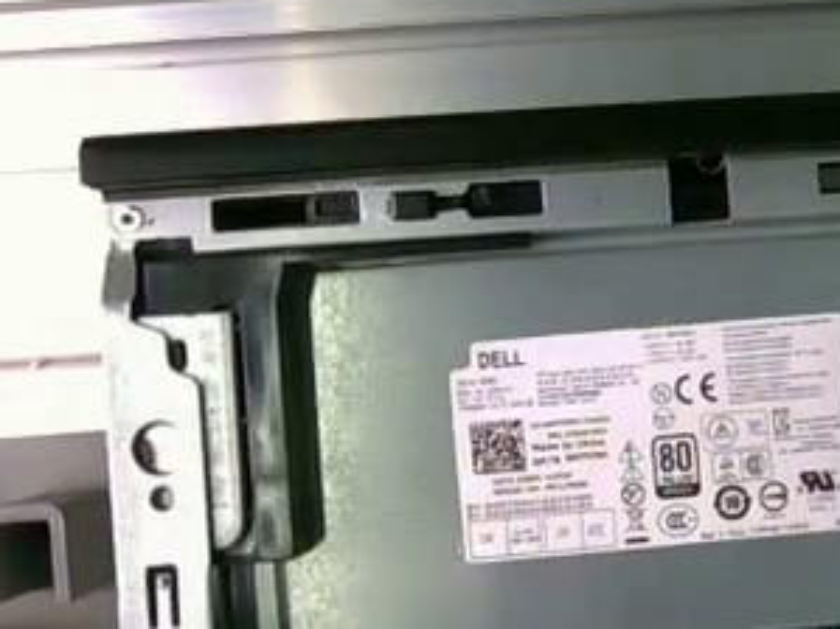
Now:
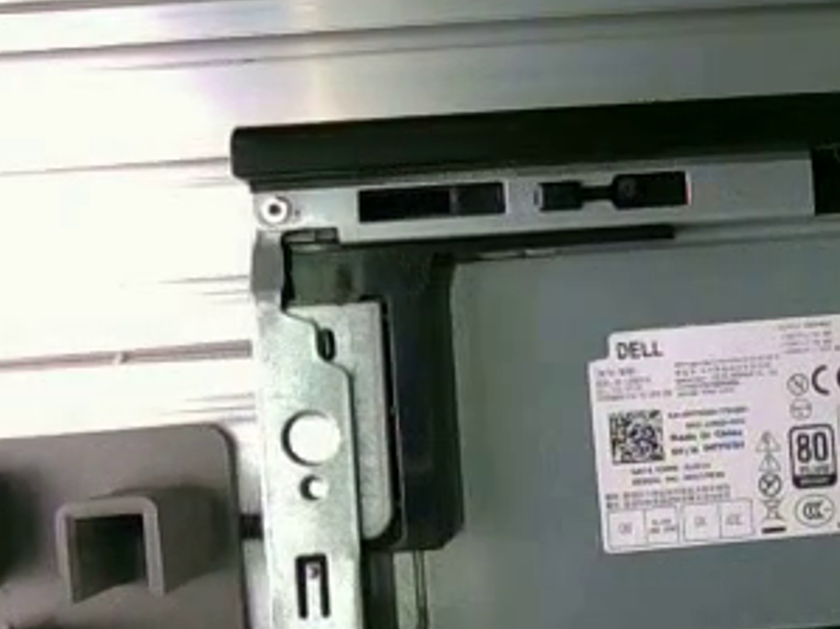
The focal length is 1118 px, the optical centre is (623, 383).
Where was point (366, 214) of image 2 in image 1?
[220, 224]
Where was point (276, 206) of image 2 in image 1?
[129, 215]
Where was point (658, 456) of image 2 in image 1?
[520, 466]
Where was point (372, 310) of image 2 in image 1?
[223, 320]
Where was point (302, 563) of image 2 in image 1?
[152, 573]
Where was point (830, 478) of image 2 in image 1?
[693, 488]
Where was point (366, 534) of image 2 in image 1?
[218, 545]
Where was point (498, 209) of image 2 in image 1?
[353, 218]
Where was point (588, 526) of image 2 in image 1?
[450, 536]
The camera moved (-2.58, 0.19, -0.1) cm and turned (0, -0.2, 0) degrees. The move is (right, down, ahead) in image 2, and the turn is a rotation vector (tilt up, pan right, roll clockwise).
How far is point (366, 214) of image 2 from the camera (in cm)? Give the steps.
Same point in image 1: (220, 224)
Lens distortion: small
With the camera's turn undone = (220, 224) rotated by (0, 0.2, 0) degrees = (224, 224)
Shift in x = 224 − 366 = -142 px
Pixels from centre = 224 − 623 = -399 px
Depth = (focal length × move right − pixels from centre × move ahead) / shift = (1118 × (-2.58) − (-399) × (-0.1)) / (-142) = (-2884.44 − 39.9) / (-142) = -2924.34 / (-142) = 20.6 cm
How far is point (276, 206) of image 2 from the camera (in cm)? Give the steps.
Same point in image 1: (129, 215)
Lens distortion: small
With the camera's turn undone = (129, 215) rotated by (0, 0.2, 0) degrees = (134, 215)
Shift in x = 134 − 276 = -142 px
Pixels from centre = 134 − 623 = -489 px
Depth = (focal length × move right − pixels from centre × move ahead) / shift = (1118 × (-2.58) − (-489) × (-0.1)) / (-142) = (-2884.44 − 48.9) / (-142) = -2933.34 / (-142) = 20.7 cm
